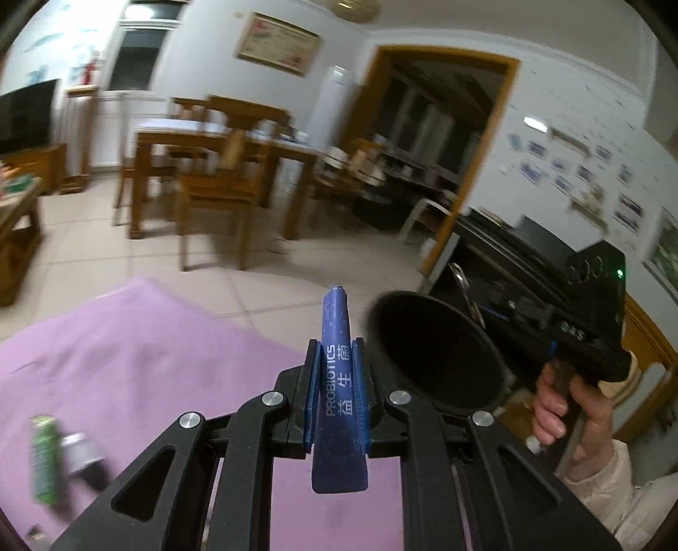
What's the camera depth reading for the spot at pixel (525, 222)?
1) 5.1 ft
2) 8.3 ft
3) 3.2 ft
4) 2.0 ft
1) 5.1 ft
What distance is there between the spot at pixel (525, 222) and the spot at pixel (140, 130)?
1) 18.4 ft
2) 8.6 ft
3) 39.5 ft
2) 8.6 ft
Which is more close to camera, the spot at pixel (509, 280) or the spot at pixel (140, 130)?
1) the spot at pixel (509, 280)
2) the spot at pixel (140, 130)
2) the spot at pixel (140, 130)
